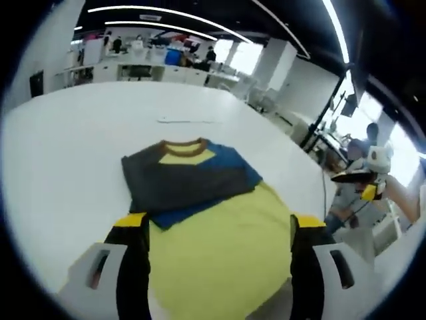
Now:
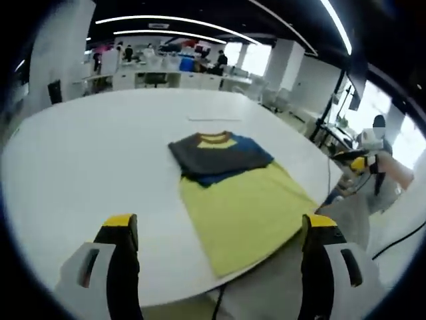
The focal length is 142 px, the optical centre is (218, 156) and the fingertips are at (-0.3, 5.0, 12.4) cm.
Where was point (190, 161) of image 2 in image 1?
[143, 189]
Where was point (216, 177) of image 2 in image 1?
[180, 213]
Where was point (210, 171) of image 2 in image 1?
[170, 205]
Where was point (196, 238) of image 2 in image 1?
[152, 298]
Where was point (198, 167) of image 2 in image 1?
[153, 199]
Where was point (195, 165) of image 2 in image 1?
[150, 195]
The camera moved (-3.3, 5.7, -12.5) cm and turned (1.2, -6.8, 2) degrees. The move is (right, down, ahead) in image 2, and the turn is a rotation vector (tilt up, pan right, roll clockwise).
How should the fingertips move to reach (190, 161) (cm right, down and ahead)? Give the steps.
Same point in image 1: (143, 189)
Lens distortion: too large to triangulate
Estimated depth: about 37.9 cm
Right of the camera: about -7.8 cm
Down from the camera: about 1.2 cm
Offset = (right, down, depth) - fingertips = (-7.8, 1.2, 37.9) - (-0.3, 5.0, 12.4) = (-7.5, -3.8, 25.5) cm
Would closing now pinch that exact spot? no
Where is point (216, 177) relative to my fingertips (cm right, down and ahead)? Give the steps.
Same point in image 1: (180, 213)
Lens distortion: too large to triangulate
Estimated depth: about 36.8 cm
Right of the camera: about -0.6 cm
Down from the camera: about 5.3 cm
Offset = (right, down, depth) - fingertips = (-0.6, 5.3, 36.8) - (-0.3, 5.0, 12.4) = (-0.3, 0.3, 24.4) cm
Would closing now pinch that exact spot? no
